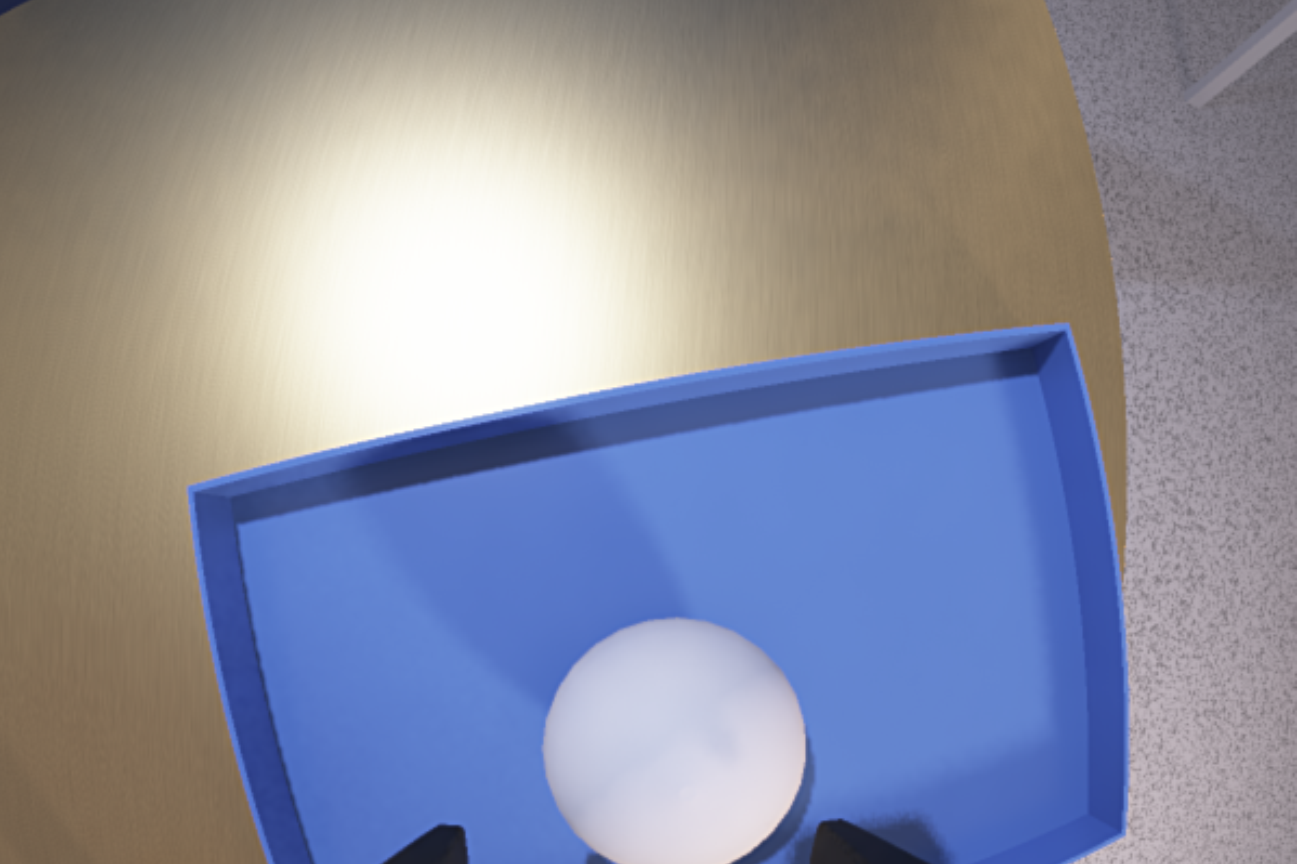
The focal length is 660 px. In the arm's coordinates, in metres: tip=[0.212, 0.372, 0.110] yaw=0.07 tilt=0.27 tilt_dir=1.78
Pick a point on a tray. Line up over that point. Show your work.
Tray: at (726, 509)
Where the gripper would land: (641, 823)
Error right in the image ≈ 0.027 m
Error up in the image ≈ 0.070 m
Image right, in the arm's axes = (cos(yaw), sin(yaw)) = (cos(0.07), sin(0.07)) = (0.998, 0.070)
Image up, in the arm's axes = (-sin(yaw), cos(yaw)) = (-0.070, 0.998)
Move = error right × image right + error up × image up = 0.027 × (0.998, 0.070) + 0.070 × (-0.070, 0.998) = (0.022, 0.072) m
Target = tip + move = (0.212, 0.372) + (0.022, 0.072) = (0.234, 0.444) m
Distance to move = √(0.022² + 0.072²) = 0.075 m
Lined up before moving (within 0.02 m)? 0.075 ≥ 0.02, so no
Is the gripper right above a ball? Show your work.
Ball: at (674, 745)
Where the gripper would land: (641, 823)
Error right in the image ≈ 0.006 m
Error up in the image ≈ 0.019 m
Image right, in the arm's axes = (cos(yaw), sin(yaw)) = (cos(0.07), sin(0.07)) = (0.998, 0.070)
Image up, in the arm's axes = (-sin(yaw), cos(yaw)) = (-0.070, 0.998)
Move = error right × image right + error up × image up = 0.006 × (0.998, 0.070) + 0.019 × (-0.070, 0.998) = (0.005, 0.019) m
Target = tip + move = (0.212, 0.372) + (0.005, 0.019) = (0.217, 0.391) m
Distance to move = √(0.005² + 0.019²) = 0.01965 m
Lined up (within 0.02 m)? 0.01965 < 0.02, so yes
